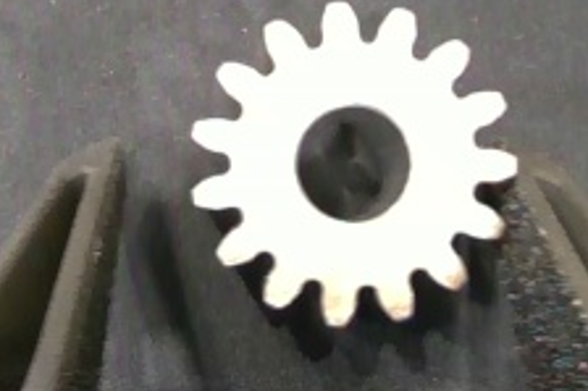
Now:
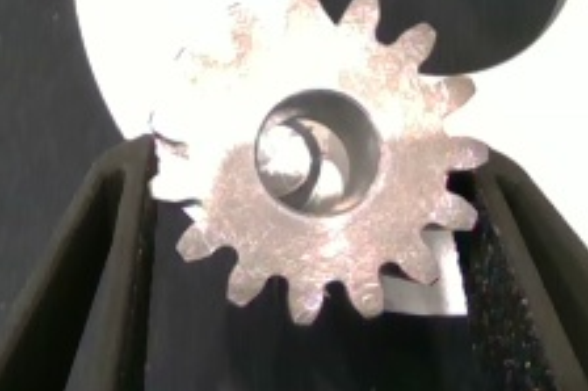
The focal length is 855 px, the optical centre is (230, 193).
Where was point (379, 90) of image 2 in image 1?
moved
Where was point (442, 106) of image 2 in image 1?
moved
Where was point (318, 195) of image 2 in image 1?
moved
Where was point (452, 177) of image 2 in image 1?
on the gripper
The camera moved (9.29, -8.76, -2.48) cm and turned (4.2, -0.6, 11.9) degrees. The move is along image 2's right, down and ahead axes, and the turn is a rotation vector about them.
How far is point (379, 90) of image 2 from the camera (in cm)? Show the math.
Same point in image 1: it moved, so can't triangulate
Estimated depth ≈ 10.7 cm
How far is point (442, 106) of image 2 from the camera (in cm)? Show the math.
Same point in image 1: it moved, so can't triangulate
Estimated depth ≈ 10.8 cm
